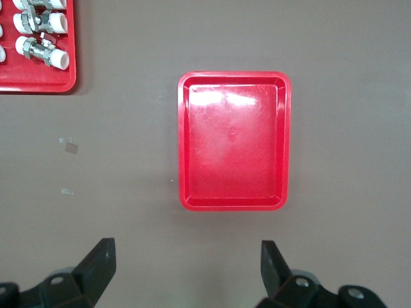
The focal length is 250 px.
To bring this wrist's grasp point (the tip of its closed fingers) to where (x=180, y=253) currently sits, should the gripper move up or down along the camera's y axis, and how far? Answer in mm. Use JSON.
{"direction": "down", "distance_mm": 200}

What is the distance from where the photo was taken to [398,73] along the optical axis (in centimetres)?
60.3

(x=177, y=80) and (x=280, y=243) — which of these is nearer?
(x=177, y=80)

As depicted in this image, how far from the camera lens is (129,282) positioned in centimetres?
66.3

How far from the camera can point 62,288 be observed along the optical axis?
10.1 centimetres

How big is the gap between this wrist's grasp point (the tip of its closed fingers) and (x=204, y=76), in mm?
471

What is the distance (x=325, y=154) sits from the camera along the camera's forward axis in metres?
0.63

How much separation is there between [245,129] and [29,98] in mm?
536

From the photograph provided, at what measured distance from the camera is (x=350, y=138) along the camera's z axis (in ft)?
2.04

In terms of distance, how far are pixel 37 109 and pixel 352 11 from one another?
0.80m

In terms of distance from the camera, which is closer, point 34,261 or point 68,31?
point 68,31

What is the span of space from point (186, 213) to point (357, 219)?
449 millimetres

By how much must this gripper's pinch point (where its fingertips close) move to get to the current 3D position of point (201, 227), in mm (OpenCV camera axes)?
(-3, 129, 483)

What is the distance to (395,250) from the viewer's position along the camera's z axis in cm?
65.6

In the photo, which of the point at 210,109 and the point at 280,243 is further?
the point at 280,243

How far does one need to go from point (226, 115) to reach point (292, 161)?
8.03 inches

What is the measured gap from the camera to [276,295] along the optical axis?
3.94 inches

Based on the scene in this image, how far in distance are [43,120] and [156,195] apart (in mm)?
338

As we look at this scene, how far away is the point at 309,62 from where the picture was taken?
0.60 meters

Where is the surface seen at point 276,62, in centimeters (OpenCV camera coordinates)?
(16.7, -22.2, 59.9)

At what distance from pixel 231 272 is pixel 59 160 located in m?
0.53

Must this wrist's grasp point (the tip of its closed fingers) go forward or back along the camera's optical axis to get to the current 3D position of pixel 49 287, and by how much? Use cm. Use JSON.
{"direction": "back", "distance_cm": 6.3}

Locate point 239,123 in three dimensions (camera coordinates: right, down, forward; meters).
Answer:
(0.079, -0.078, 0.614)

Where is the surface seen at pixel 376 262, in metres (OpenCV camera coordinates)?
(0.454, 0.287, 0.659)

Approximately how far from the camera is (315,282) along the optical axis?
0.10m
